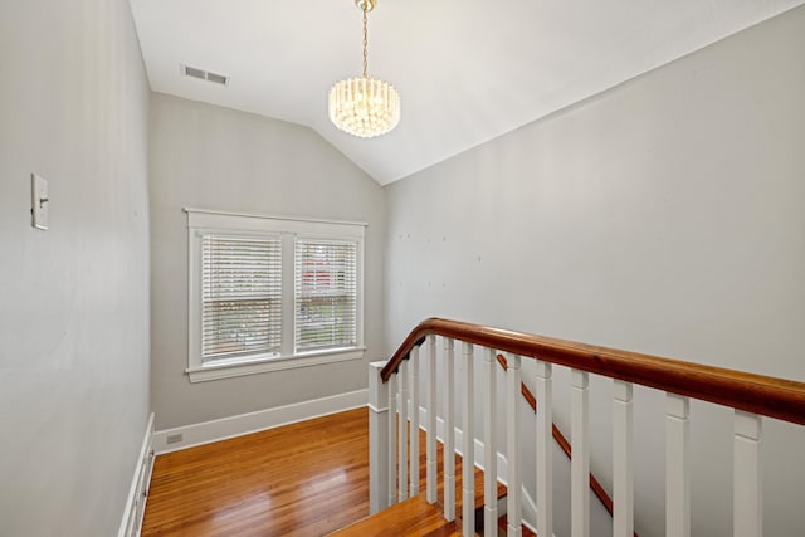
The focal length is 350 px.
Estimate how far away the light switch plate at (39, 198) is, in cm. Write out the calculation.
Edges: (39, 175), (39, 229)
Real size ≈ 12.4 cm
Size in pixels = 229 - 175 = 54 px
Distance = focal length * real size / size in pixels = 350 * 12.4 / 54 = 80.4 cm
